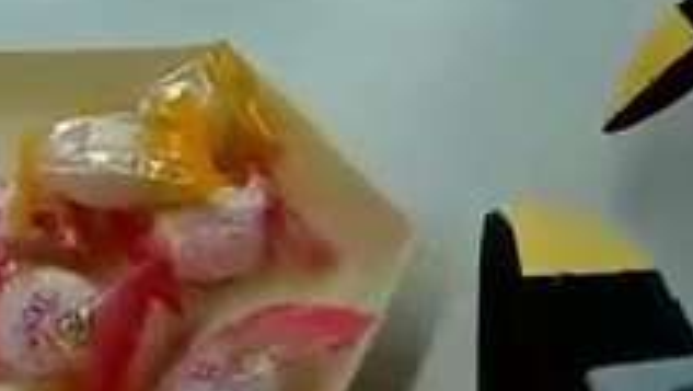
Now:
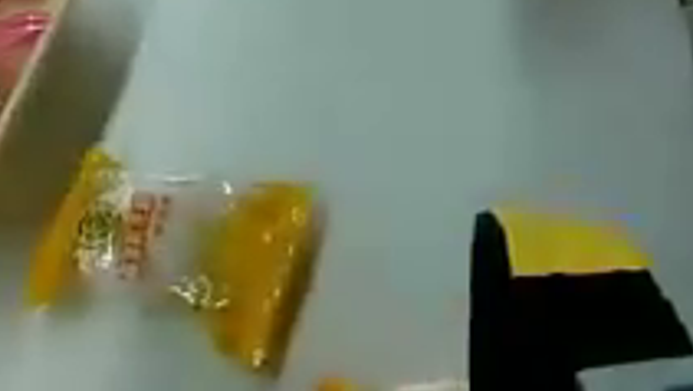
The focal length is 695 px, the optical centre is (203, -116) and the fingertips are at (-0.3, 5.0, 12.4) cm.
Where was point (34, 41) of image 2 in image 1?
[345, 350]
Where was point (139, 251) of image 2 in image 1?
out of view
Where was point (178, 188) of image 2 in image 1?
out of view
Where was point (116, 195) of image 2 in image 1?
out of view
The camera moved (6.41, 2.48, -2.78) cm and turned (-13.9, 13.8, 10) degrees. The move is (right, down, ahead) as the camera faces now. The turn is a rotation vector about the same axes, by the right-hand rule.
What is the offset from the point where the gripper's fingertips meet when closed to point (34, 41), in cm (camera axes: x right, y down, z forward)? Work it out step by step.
Match in image 1: (345, 350)
Lens distortion: too large to triangulate
Depth ≈ 20.1 cm
Right of the camera ≈ -5.1 cm
Down from the camera ≈ 4.7 cm
From the fingertips = (right, down, depth) − fingertips = (-5.1, 4.7, 20.1) − (-0.3, 5.0, 12.4) = (-4.8, -0.3, 7.7) cm
Would the fingertips close on that exact spot? no
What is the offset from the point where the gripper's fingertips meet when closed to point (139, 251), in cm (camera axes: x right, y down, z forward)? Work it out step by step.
Match in image 1: out of view, so can't triangulate
Depth ≈ 15.3 cm
Right of the camera ≈ -1.6 cm
Down from the camera ≈ 9.0 cm
From the fingertips = (right, down, depth) − fingertips = (-1.6, 9.0, 15.3) − (-0.3, 5.0, 12.4) = (-1.3, 4.0, 2.9) cm
Would the fingertips close on that exact spot? no
